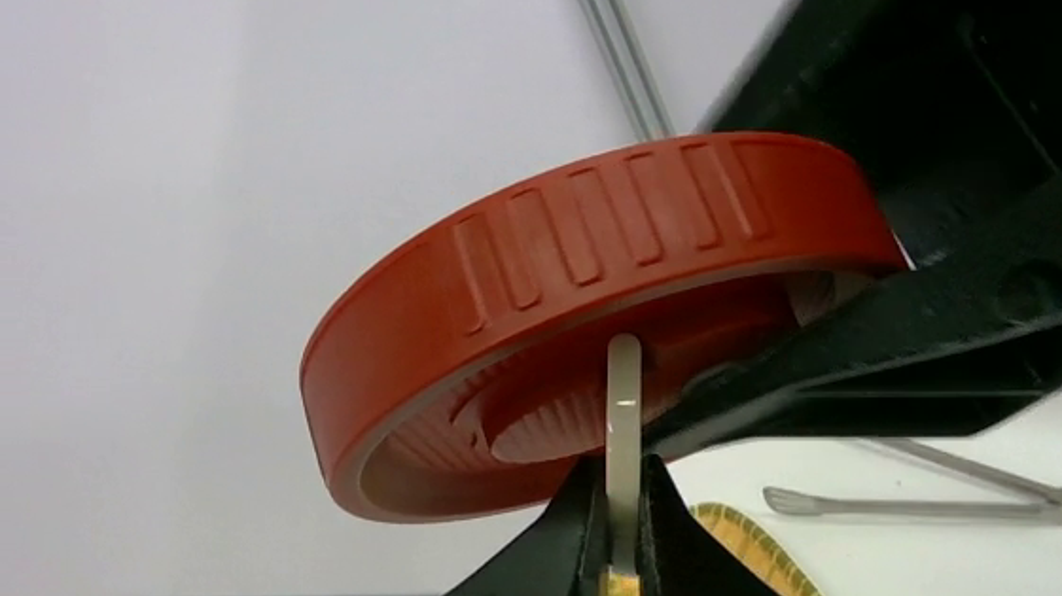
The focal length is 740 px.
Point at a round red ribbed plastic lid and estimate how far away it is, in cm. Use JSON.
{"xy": [457, 368], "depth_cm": 9.7}
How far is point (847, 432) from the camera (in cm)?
15.6
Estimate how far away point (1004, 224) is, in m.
0.102
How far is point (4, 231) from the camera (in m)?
0.463
